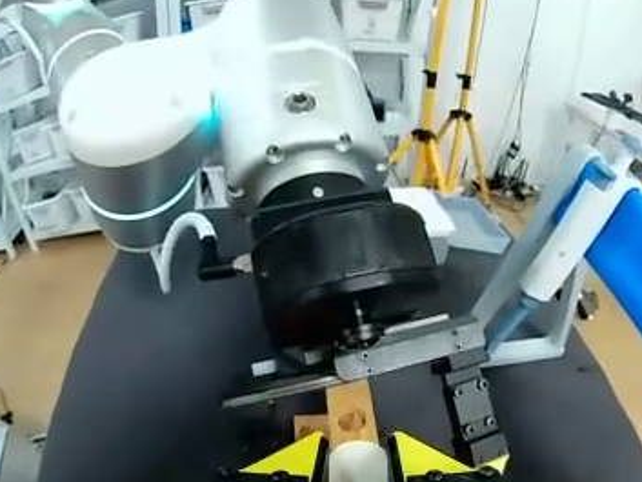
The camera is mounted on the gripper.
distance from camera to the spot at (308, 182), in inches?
Approximately 7.4 inches
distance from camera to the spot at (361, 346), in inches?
Approximately 5.4 inches
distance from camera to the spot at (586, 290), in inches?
Approximately 64.1 inches
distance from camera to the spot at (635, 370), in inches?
Approximately 46.9 inches
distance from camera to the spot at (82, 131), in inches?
Approximately 7.5 inches
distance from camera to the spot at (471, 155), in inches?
Approximately 94.0 inches
